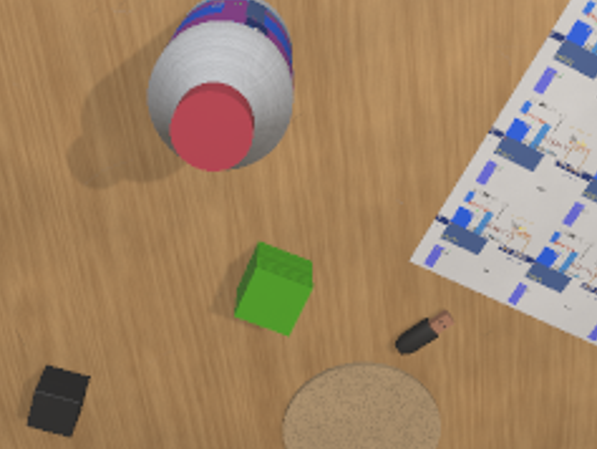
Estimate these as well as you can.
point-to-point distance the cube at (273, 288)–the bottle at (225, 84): 6.3 inches.
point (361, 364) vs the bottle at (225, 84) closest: The bottle at (225, 84).
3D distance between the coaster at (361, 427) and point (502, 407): 3.5 inches.
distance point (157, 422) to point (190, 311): 3.3 inches.
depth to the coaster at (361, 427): 20.0 inches.
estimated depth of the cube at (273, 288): 17.1 inches.
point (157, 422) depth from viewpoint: 20.1 inches.
